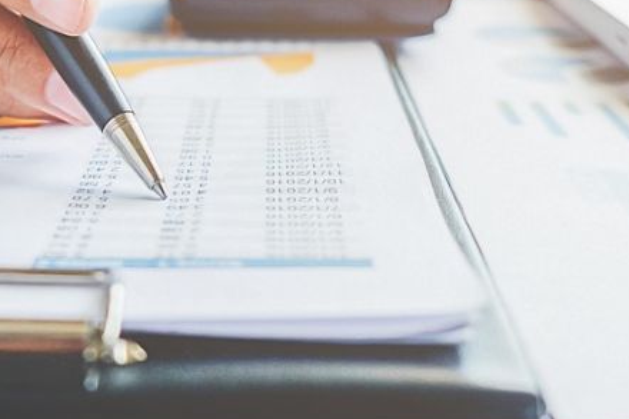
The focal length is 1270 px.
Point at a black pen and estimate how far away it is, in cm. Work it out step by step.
Pixel: (100, 97)
Edge pixels: (29, 19), (166, 199)
Size in the image = sqrt((166 - 29)^2 + (199 - 19)^2) = 226 px
Actual size: about 5.5 cm
Distance from the camera = focal length * actual size / size in the image = 1270 * 5.5 / 226 = 30.9 cm
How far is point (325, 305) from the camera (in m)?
0.236
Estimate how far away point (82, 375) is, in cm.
23.1
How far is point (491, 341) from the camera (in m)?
0.242
